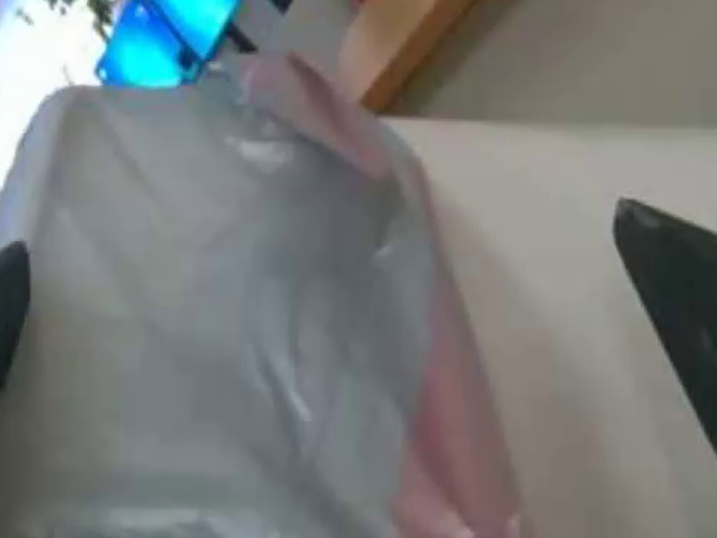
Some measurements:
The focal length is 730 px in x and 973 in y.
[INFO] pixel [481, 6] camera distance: 379 millimeters.
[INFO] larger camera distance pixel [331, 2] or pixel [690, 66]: Pixel [331, 2].
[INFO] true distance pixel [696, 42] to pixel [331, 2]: 842 millimeters.
